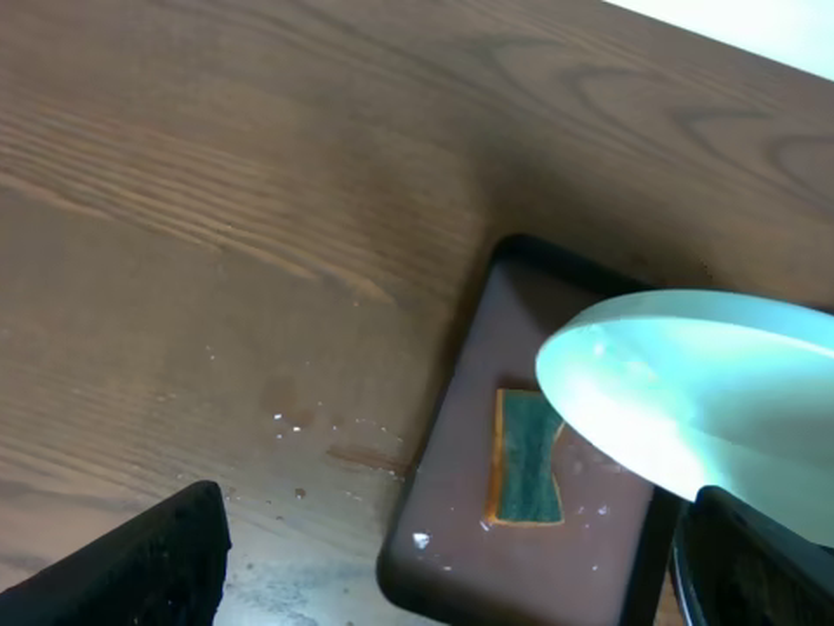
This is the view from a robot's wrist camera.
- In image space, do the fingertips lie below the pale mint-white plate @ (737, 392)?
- yes
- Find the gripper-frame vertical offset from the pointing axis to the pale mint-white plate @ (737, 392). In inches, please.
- down by 2.5 in
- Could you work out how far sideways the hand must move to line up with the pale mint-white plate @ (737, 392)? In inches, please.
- right by 4.7 in
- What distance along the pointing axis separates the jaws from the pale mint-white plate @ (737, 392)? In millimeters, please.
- approximately 130 mm
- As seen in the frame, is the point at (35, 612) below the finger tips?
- yes
